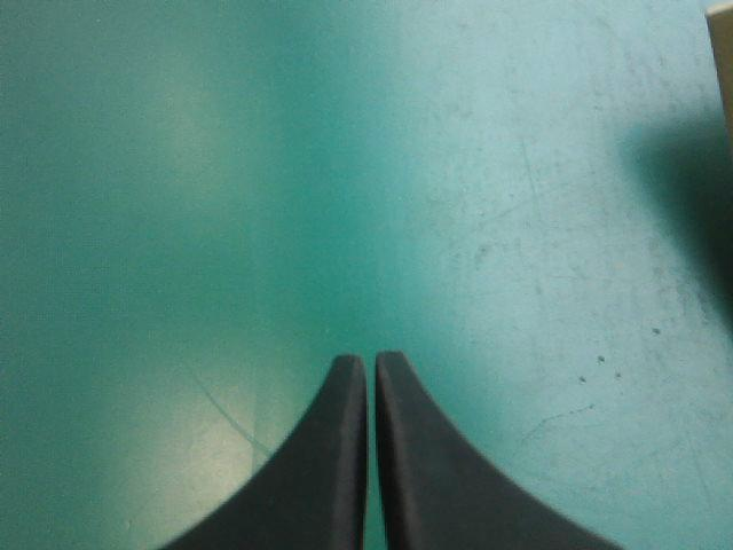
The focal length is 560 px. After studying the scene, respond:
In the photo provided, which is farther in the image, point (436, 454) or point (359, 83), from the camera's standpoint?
point (359, 83)

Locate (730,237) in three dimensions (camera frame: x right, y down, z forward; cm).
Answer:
(18.2, -0.5, 28.4)

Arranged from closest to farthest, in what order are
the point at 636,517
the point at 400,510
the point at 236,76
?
the point at 400,510
the point at 636,517
the point at 236,76

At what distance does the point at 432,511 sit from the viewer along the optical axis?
0.065 meters

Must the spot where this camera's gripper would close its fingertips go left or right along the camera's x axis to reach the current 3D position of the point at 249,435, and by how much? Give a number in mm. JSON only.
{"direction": "left", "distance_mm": 61}

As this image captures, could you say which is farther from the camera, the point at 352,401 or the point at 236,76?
the point at 236,76

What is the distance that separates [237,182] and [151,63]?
101 millimetres

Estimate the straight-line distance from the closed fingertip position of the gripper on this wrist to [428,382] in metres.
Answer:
0.180

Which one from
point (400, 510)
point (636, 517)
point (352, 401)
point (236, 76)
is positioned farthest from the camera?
point (236, 76)

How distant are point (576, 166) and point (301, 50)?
0.173 m

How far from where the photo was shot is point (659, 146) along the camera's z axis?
0.299 metres

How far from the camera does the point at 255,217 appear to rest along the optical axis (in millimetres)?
326

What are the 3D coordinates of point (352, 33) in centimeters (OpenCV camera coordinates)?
(-0.6, -12.8, 34.1)

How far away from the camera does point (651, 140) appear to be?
30.0 centimetres

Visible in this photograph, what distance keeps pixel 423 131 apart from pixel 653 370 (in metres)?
0.171

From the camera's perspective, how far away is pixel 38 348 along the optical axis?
13.02 inches

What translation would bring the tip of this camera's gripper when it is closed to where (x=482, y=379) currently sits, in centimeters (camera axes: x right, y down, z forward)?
(6.0, 3.6, 16.9)

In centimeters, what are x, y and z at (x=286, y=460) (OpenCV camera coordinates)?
(-1.0, 2.9, 7.8)

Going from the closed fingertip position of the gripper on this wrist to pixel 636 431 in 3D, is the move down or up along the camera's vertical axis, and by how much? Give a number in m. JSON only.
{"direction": "down", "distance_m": 0.057}

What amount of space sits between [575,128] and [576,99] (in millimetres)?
17

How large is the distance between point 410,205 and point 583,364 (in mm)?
120

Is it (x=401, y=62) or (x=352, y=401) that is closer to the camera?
(x=352, y=401)

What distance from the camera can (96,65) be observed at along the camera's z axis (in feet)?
1.195

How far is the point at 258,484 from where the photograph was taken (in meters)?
0.073

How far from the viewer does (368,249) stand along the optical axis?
0.312 meters

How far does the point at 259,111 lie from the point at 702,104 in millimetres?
243

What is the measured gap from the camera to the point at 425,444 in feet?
0.267
